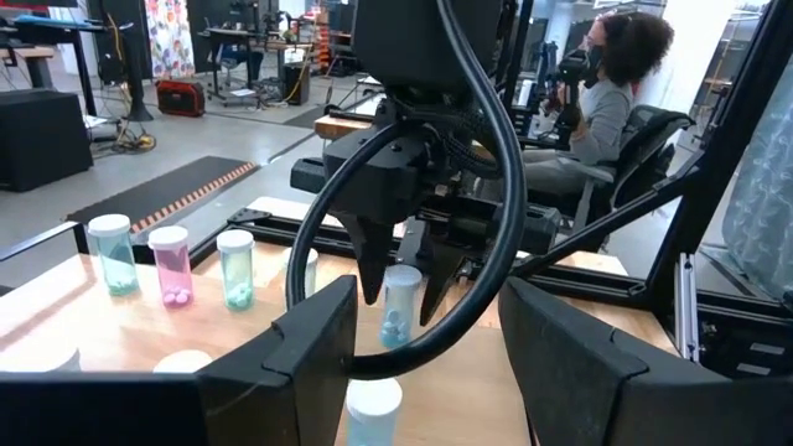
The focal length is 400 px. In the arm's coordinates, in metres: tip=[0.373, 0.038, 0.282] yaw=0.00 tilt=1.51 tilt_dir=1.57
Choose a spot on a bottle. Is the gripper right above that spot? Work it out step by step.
Bottle: pixel (108, 227)
Going straight down, the gripper lands: below the image
Error right in the image ≈ -0.228 m
Error up in the image ≈ 0.185 m
Image right, in the arm's axes = (cos(yaw), sin(yaw)) = (cos(0.00), sin(0.00)) = (1.000, 0.000)
Image up, in the arm's axes = (-sin(yaw), cos(yaw)) = (0.000, 1.000)
Move = error right × image right + error up × image up = -0.228 × (1.000, 0.000) + 0.185 × (0.000, 1.000) = (-0.228, 0.185) m
Target = tip + move = (0.373, 0.038) + (-0.228, 0.185) = (0.145, 0.223) m
Distance to move = √((-0.228)² + 0.185²) = 0.294 m
Lined up (within 0.02 m)? 0.294 ≥ 0.02, so no
